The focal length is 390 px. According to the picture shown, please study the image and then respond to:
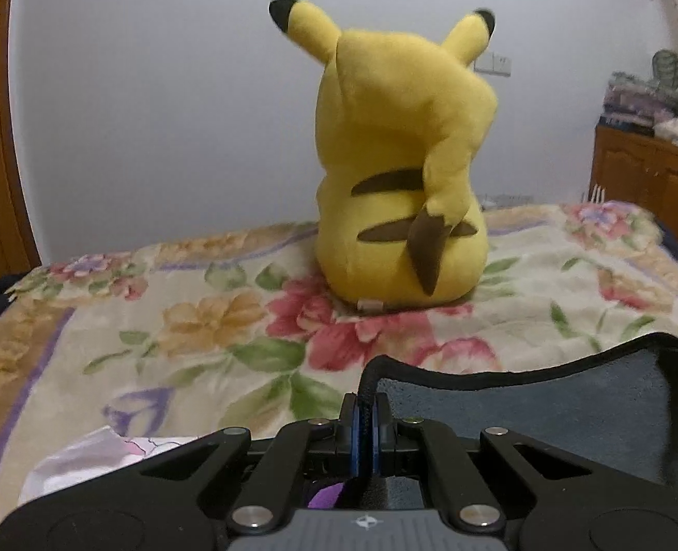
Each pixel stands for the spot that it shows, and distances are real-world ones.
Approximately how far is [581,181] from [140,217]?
6.491 ft

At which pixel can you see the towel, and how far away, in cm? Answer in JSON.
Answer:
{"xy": [572, 406], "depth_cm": 19.2}

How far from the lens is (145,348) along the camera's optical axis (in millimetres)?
436

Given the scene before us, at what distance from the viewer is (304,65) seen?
123.8 cm

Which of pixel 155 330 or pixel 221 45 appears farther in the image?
pixel 221 45

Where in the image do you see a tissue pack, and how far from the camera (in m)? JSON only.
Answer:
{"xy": [107, 452], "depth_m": 0.179}

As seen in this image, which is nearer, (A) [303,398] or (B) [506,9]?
(A) [303,398]

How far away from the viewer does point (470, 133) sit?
389mm

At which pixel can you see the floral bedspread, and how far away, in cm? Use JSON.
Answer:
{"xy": [184, 317], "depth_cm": 50.1}

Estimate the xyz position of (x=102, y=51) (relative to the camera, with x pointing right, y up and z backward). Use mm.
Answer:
(-906, 868, -1066)

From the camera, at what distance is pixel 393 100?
0.377m

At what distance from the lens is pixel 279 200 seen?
56.85 inches

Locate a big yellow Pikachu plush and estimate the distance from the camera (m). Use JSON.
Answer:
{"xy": [402, 173], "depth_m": 0.441}

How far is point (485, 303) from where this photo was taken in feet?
1.587

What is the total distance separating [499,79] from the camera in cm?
133.4

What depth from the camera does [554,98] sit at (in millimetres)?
1376

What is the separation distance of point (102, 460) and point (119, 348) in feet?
0.950

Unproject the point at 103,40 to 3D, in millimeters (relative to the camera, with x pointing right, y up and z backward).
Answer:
(-900, 907, -1046)

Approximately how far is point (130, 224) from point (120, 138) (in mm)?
351

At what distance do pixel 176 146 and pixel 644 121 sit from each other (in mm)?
1892

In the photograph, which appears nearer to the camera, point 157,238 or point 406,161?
point 406,161
